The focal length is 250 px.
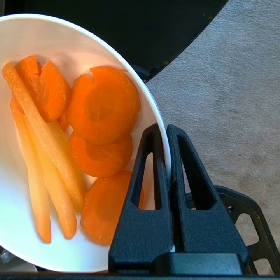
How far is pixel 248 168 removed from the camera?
0.752m

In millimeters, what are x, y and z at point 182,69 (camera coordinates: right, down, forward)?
(120, -198, 698)

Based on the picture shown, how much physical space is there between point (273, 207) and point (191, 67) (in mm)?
511

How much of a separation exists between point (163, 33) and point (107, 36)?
0.062m

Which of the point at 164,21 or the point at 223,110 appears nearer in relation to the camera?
the point at 164,21

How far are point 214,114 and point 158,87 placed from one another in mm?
181

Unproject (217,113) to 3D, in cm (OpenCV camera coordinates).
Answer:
(22.2, -7.6, 71.8)

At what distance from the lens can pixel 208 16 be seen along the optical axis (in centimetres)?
27.1

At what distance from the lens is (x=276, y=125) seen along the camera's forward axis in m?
0.715

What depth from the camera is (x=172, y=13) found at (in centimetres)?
26.9

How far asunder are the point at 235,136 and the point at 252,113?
3.24 inches

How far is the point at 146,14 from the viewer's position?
0.270m

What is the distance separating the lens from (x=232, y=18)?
0.664 m

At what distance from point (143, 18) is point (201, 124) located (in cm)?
49.7

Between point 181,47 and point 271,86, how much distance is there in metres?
0.524

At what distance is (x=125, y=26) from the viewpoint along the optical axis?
274mm

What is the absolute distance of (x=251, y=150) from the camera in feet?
2.419

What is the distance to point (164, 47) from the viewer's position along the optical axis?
278 millimetres

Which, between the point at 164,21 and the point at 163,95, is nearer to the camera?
the point at 164,21

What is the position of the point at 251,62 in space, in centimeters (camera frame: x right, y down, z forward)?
(30.5, -21.3, 68.1)

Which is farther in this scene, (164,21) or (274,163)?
(274,163)
